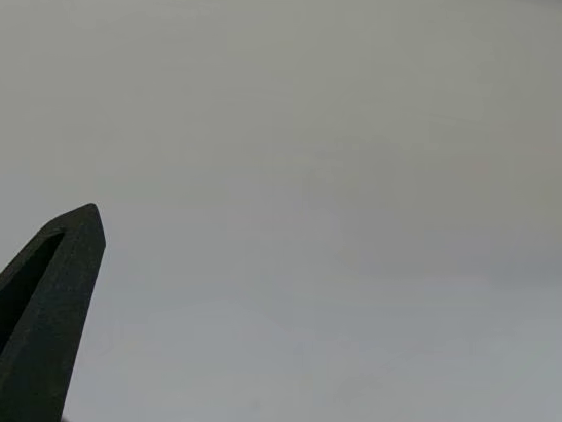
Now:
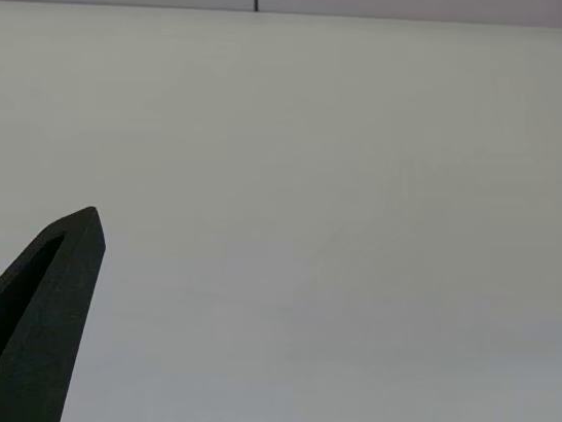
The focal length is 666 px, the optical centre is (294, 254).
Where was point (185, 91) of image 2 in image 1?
[182, 20]
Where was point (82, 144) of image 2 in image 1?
[90, 64]
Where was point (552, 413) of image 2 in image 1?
[455, 319]
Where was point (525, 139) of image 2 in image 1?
[474, 92]
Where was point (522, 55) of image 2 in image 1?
[486, 10]
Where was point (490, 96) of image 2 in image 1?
[451, 49]
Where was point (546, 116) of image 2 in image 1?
[496, 73]
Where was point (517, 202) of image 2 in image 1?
[458, 148]
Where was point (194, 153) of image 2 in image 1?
[189, 81]
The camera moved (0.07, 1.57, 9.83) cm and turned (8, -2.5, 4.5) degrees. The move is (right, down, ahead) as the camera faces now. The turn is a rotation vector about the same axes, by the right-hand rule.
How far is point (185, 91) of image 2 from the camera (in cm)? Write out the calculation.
Match in image 1: (182, 20)
Lens distortion: small
Without the rotation = (182, 20) rotated by (-8, 2.5, -4.5) degrees = (202, 129)
Disparity in y = 129 - 91 = 38 px
Pixels from centre = 129 - 254 = -125 px
Depth = (focal length * move down - pixels from centre * move ahead) / disparity = (666 * 1.57 - (-125) * 9.83) / 38 = (1045.62 - (-1228.75)) / 38 = 2274.37 / 38 = 59.9 cm
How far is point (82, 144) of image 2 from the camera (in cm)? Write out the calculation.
Match in image 1: (90, 64)
Lens distortion: small
Without the rotation = (90, 64) rotated by (-8, 2.5, -4.5) degrees = (116, 178)
Disparity in x = 116 - 82 = 34 px
Pixels from centre = 116 - 294 = -178 px
Depth = (focal length * move right - pixels from centre * move ahead) / disparity = (666 * 0.07 - (-178) * 9.83) / 34 = (46.62 - (-1749.74)) / 34 = 1796.36 / 34 = 52.8 cm
